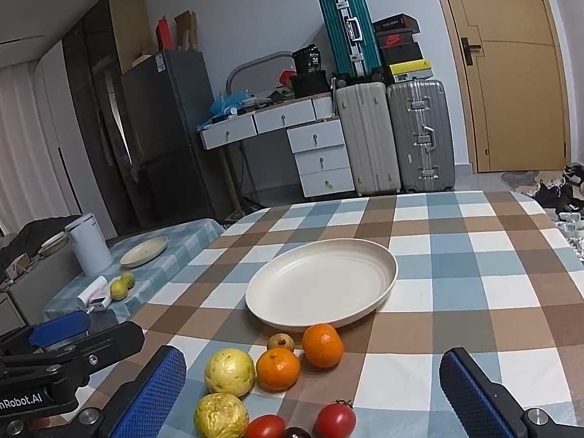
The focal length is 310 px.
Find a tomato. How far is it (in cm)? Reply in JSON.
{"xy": [336, 420], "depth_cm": 21.2}
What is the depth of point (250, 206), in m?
2.465
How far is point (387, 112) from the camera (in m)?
1.666
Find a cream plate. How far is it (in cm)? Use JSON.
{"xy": [330, 281], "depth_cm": 42.4}
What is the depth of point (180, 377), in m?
0.108
